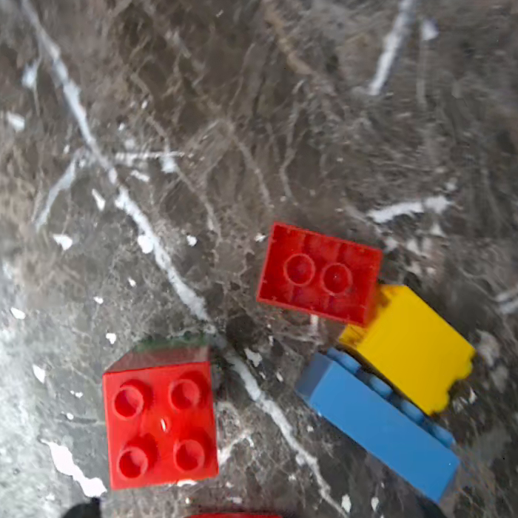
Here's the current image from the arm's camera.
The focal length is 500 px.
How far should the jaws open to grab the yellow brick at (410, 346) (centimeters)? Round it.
4 cm
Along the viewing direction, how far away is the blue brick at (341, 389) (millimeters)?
197 mm
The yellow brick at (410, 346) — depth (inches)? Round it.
8 in
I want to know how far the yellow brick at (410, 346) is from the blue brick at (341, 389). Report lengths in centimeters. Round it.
3 cm
